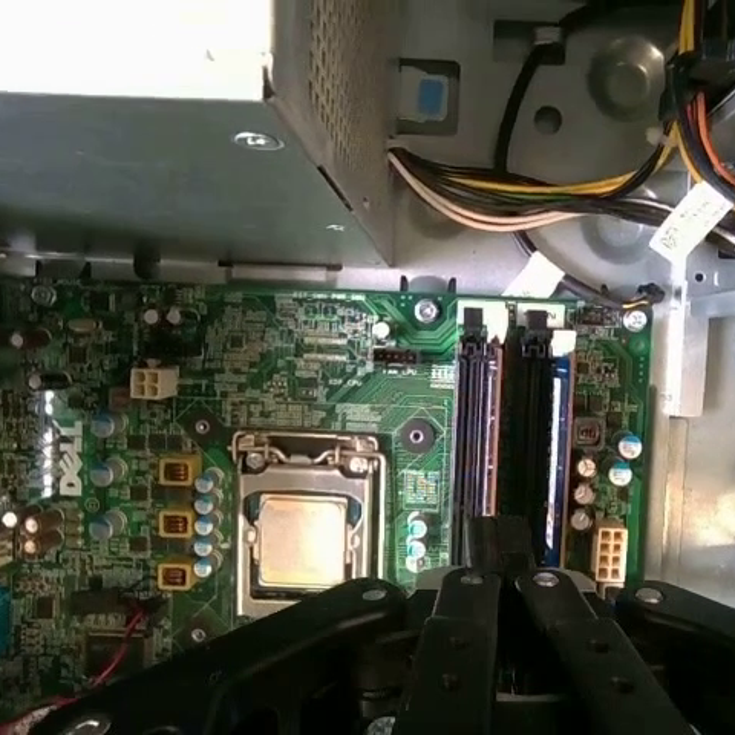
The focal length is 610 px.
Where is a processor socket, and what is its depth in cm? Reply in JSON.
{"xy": [311, 489], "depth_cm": 20.7}
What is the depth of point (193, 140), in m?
0.08
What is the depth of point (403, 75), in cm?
21.3
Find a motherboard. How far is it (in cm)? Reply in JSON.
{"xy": [189, 458], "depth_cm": 20.6}
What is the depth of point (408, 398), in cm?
21.0
